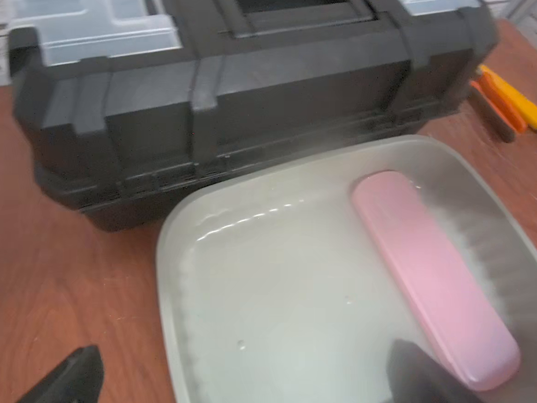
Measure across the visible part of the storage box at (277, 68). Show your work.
Real size: about 36.7 cm
Opposite edges: (12, 78), (480, 61)
Size in pixels = sqrt((480 - 12)^2 + (78 - 61)^2) = 468 px
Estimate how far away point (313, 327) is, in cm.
29.9
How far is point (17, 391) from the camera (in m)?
0.253
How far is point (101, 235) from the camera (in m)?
0.318
